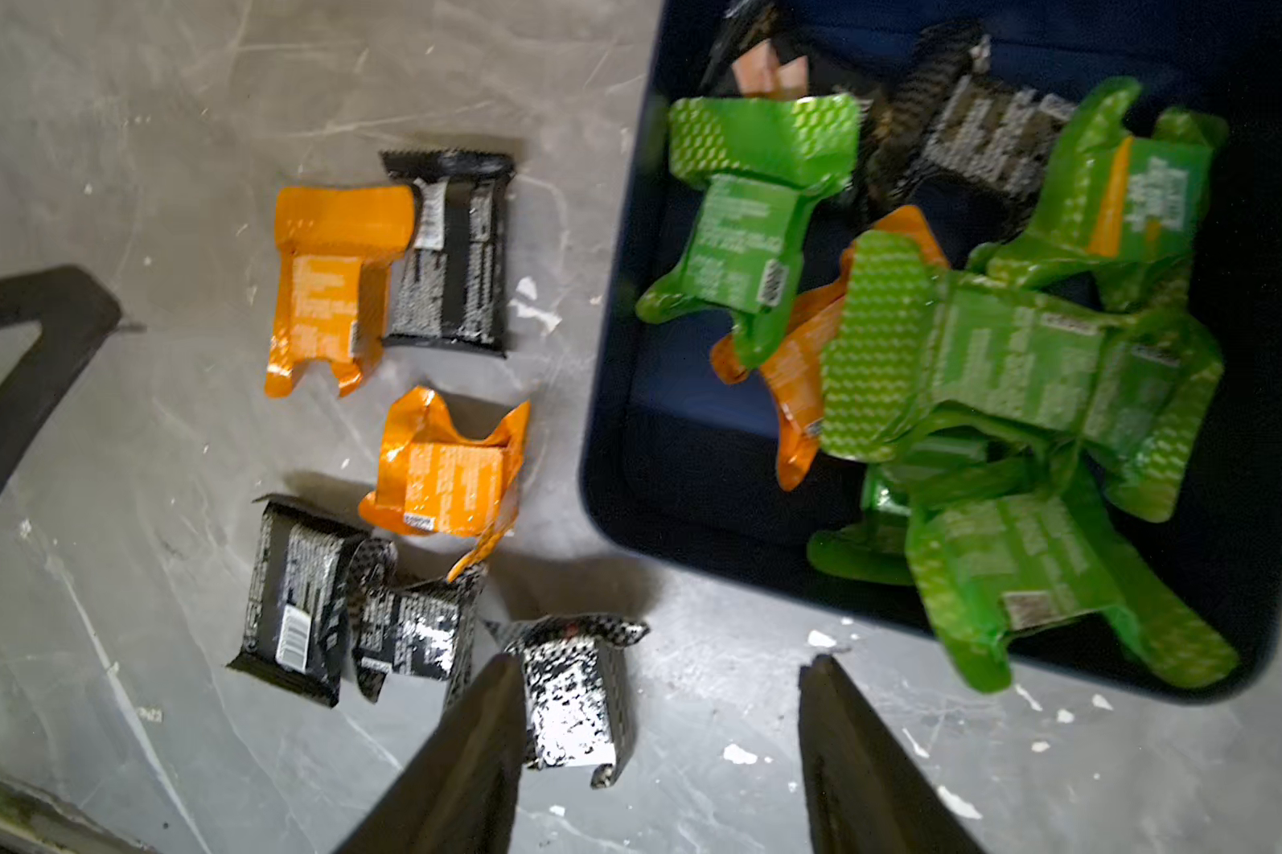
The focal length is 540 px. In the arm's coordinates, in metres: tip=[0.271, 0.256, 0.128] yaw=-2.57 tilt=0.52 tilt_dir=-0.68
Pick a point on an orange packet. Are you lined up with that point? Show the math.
Orange packet: at (445, 486)
Going straight down, the gripper lands at: (695, 559)
Offset right in the image: about -0.104 m
Offset up in the image: about 0.012 m
Image right, in the arm's axes = (cos(yaw), sin(yaw)) = (cos(-2.57), sin(-2.57)) = (-0.841, -0.541)
Image up, in the arm's axes = (-sin(yaw), cos(yaw)) = (0.541, -0.841)
Move = offset right * image right + offset up * image up = -0.104 * (-0.841, -0.541) + 0.012 * (0.541, -0.841) = (0.094, 0.046) m
Goal = tip + move = (0.271, 0.256) + (0.094, 0.046) = (0.365, 0.302) m
Length of the move = sqrt(0.094^2 + 0.046^2) = 0.105 m
Lined up (within 0.02 m)? 0.105 >= 0.02, so no
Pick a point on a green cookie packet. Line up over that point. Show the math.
Green cookie packet: at (767, 155)
Going straight down, the gripper lands at: (695, 559)
Offset right in the image: about 0.022 m
Offset up in the image: about 0.125 m
Image right, in the arm's axes = (cos(yaw), sin(yaw)) = (cos(-2.57), sin(-2.57)) = (-0.841, -0.541)
Image up, in the arm's axes = (-sin(yaw), cos(yaw)) = (0.541, -0.841)
Move = offset right * image right + offset up * image up = 0.022 * (-0.841, -0.541) + 0.125 * (0.541, -0.841) = (0.049, -0.117) m
Goal = tip + move = (0.271, 0.256) + (0.049, -0.117) = (0.320, 0.139) m
Length of the move = sqrt(0.049^2 + (-0.117)^2) = 0.127 m
Lined up before moving (within 0.02 m)? 0.127 >= 0.02, so no
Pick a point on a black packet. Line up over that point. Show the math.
Black packet: at (445, 279)
Going straight down, the gripper lands at: (695, 559)
Offset right in the image: about -0.105 m
Offset up in the image: about 0.090 m
Image right, in the arm's axes = (cos(yaw), sin(yaw)) = (cos(-2.57), sin(-2.57)) = (-0.841, -0.541)
Image up, in the arm's axes = (-sin(yaw), cos(yaw)) = (0.541, -0.841)
Move = offset right * image right + offset up * image up = -0.105 * (-0.841, -0.541) + 0.090 * (0.541, -0.841) = (0.137, -0.019) m
Goal = tip + move = (0.271, 0.256) + (0.137, -0.019) = (0.408, 0.237) m
Length of the move = sqrt(0.137^2 + (-0.019)^2) = 0.138 m
Lined up before moving (within 0.02 m)? 0.138 >= 0.02, so no
